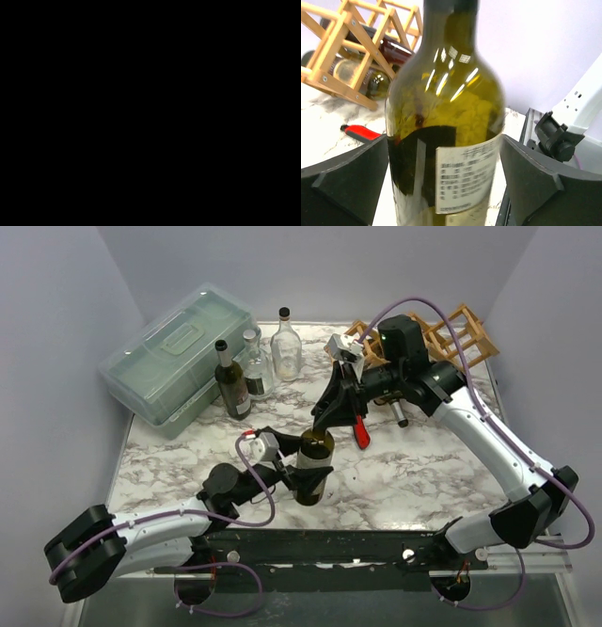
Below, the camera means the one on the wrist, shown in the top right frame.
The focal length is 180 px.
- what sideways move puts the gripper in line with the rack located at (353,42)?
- left 23.1 centimeters
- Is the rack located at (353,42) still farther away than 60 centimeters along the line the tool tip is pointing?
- no
